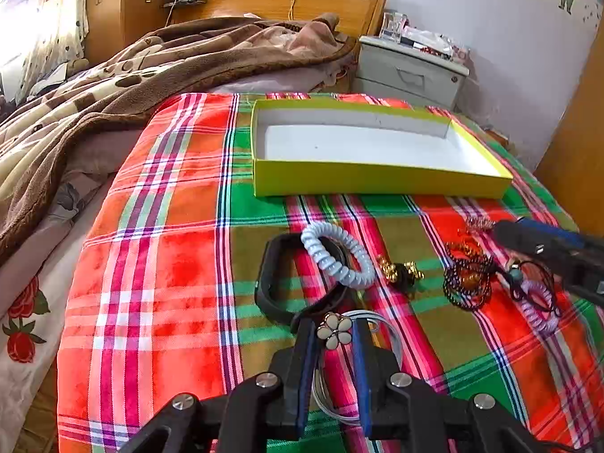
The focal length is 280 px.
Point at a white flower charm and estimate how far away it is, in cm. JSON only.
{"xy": [335, 328], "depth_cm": 11.8}
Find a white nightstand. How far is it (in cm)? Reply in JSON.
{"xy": [392, 70], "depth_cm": 79.2}
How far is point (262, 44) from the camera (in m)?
0.812
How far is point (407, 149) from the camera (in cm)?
30.8
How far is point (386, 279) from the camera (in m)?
0.173
